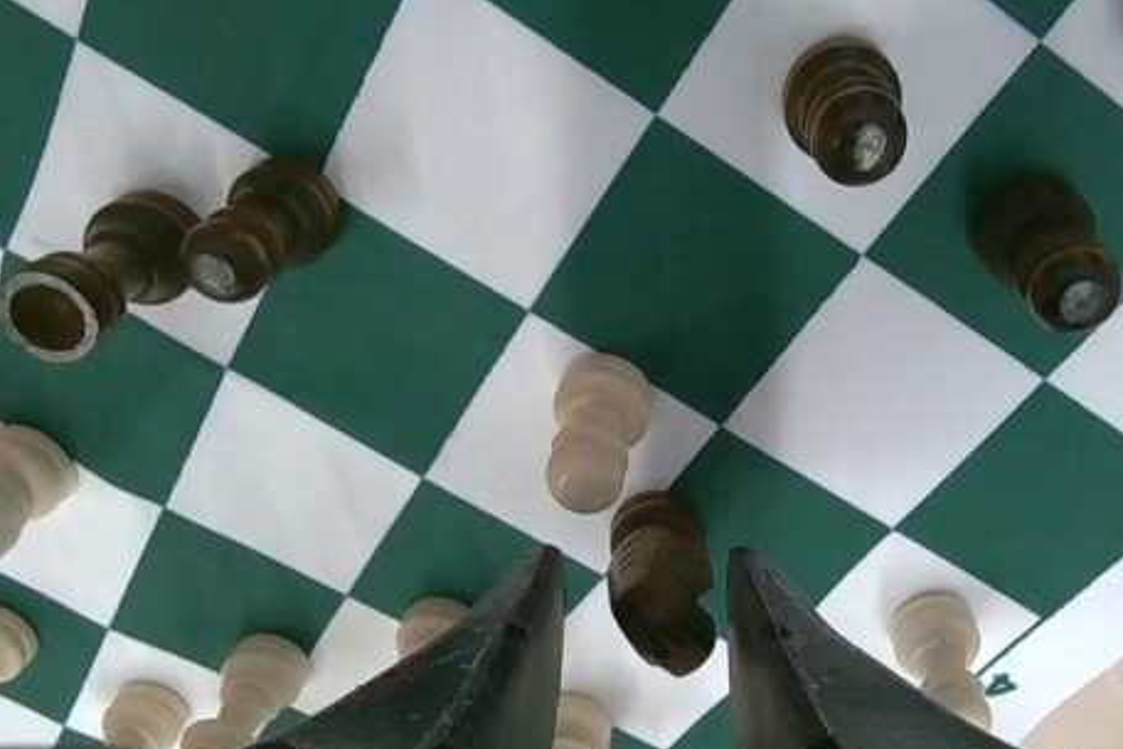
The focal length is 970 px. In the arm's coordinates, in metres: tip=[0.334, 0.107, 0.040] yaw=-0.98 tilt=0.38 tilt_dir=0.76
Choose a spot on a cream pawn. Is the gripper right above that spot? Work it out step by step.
Cream pawn: pixel (589, 434)
Where the gripper would land: (645, 570)
Error right in the image ≈ -0.009 m
Error up in the image ≈ 0.021 m
Image right, in the arm's axes = (cos(yaw), sin(yaw)) = (cos(-0.98), sin(-0.98)) = (0.557, -0.830)
Image up, in the arm's axes = (-sin(yaw), cos(yaw)) = (0.830, 0.557)
Move = error right × image right + error up × image up = -0.009 × (0.557, -0.830) + 0.021 × (0.830, 0.557) = (0.012, 0.019) m
Goal = tip + move = (0.334, 0.107) + (0.012, 0.019) = (0.346, 0.126) m
Distance to move = √(0.012² + 0.019²) = 0.022 m
Lined up (within 0.02 m)? 0.022 ≥ 0.02, so no
